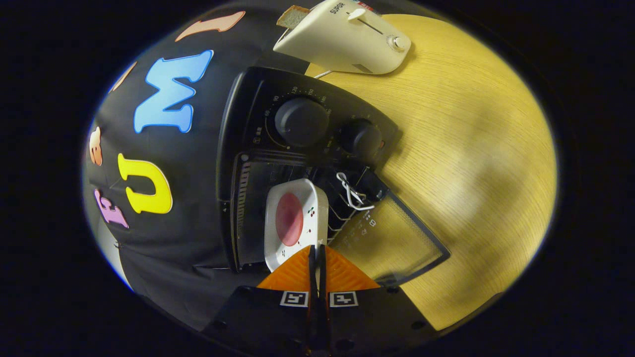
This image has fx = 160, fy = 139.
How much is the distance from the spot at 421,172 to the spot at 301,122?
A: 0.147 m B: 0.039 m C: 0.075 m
A
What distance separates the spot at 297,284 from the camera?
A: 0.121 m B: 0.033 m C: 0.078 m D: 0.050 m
C
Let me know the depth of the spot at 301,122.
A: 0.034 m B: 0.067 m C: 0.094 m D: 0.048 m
C
